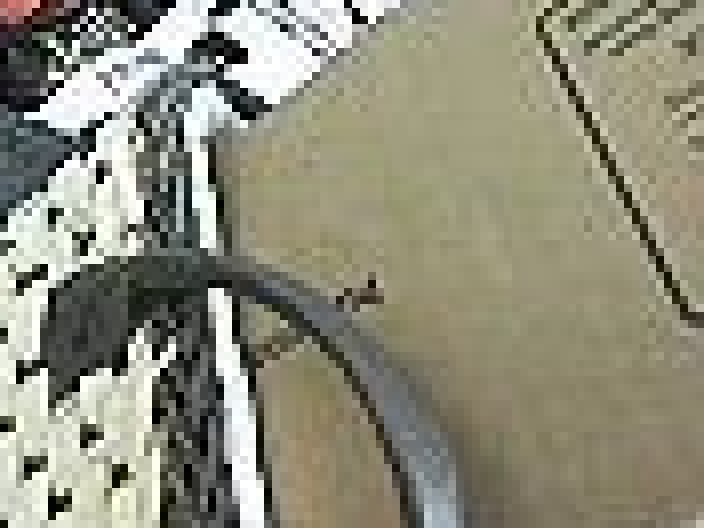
| the brown cardboard box near 580,260 z-depth | 15.4 cm. |
| est. distance point 316,244 to the brown cardboard box near 580,260 | 7.2 cm. |
| point 412,76 distance to camera | 19.3 cm. |
| point 660,36 z-depth | 15.5 cm. |
| point 316,244 depth (from camera) | 19.8 cm. |
| closer: point 212,156 or point 660,124 | Point 660,124. |
| 3D distance between point 412,76 and point 660,124 | 6.6 cm. |
| camera range to point 180,460 | 16.1 cm. |
